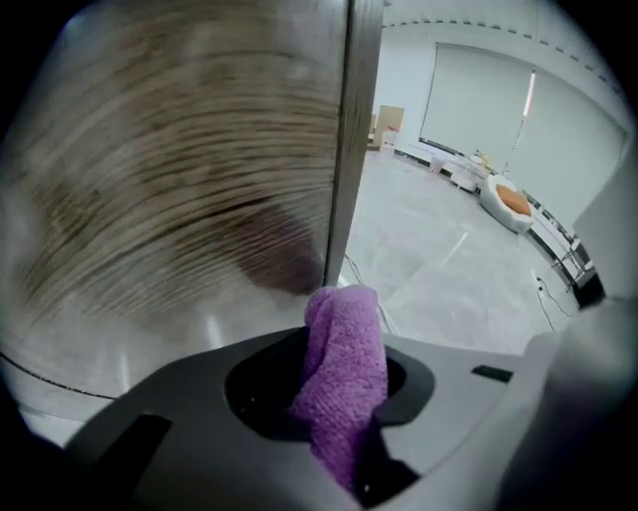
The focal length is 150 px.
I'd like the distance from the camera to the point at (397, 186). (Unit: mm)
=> 1331 mm.
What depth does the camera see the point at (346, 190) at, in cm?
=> 7.9 cm.
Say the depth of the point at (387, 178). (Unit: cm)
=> 146.9 cm.
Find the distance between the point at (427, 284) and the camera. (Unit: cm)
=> 58.3 cm.
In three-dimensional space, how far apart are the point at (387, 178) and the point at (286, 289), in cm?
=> 176.6 cm.
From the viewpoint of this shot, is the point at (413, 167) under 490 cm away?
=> Yes.
